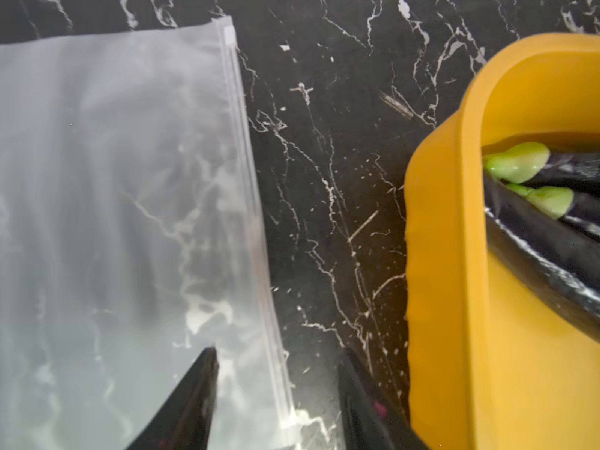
depth to the zip-top bag at [82, 194] (metres): 0.14
dist the spot at [87, 207] to the spot at [227, 339] (metres): 0.11
far object the spot at [354, 372] vs the spot at [289, 363]: spot at [289, 363]
depth reading for the spot at [569, 198] (metres): 0.16
depth order the spot at [227, 339] vs the spot at [384, 28] - farther: spot at [384, 28]
